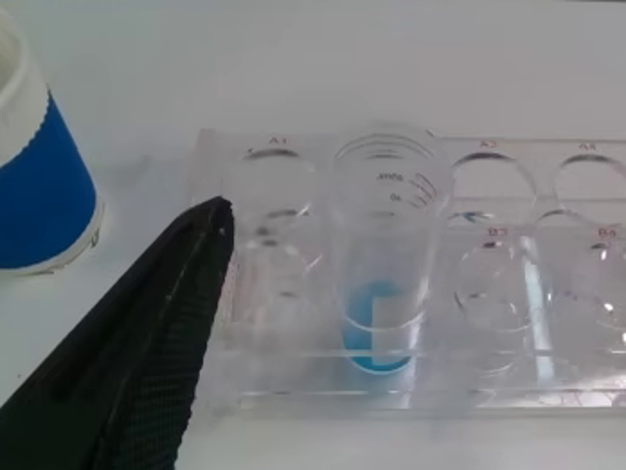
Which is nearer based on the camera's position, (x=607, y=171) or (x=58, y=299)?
(x=607, y=171)

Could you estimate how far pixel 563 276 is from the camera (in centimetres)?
17.9

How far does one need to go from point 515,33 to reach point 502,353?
0.198 metres

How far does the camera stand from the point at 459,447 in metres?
0.214

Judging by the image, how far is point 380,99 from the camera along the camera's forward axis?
308mm

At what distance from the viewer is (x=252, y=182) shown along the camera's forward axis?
0.199m

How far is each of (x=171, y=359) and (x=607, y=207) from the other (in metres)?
0.155

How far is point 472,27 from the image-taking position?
32.8 centimetres

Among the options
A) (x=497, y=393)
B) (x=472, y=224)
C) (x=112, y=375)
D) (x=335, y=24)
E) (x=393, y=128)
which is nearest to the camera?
(x=112, y=375)

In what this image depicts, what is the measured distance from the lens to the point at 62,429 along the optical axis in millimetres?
74

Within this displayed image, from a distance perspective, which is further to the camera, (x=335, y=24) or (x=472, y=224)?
(x=335, y=24)

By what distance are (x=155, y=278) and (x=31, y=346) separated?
0.185 metres

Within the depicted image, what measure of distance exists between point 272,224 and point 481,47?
196 mm

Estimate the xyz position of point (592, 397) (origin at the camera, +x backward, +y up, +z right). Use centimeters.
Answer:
(-21.6, -6.4, 11.1)

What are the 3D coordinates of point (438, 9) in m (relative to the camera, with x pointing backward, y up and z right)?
(-0.338, 0.133, 0.074)

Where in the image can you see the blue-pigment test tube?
[380,271]

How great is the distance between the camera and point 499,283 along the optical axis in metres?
0.186

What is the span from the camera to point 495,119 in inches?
11.58
